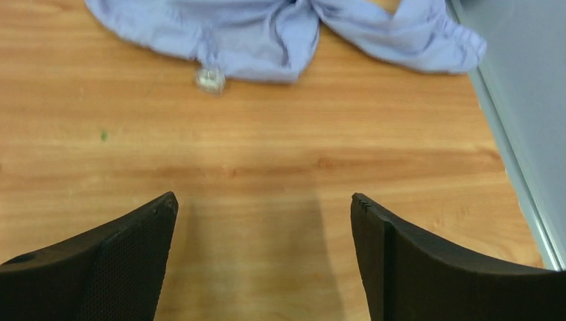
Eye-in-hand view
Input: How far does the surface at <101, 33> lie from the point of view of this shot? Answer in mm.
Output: 186 mm
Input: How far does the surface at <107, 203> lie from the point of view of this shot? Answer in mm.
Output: 155 mm
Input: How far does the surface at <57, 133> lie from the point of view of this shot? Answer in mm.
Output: 160 mm
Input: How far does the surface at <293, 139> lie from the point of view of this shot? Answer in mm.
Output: 197 mm
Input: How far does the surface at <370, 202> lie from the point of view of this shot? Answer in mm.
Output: 132 mm
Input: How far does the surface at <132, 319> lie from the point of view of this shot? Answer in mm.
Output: 103 mm
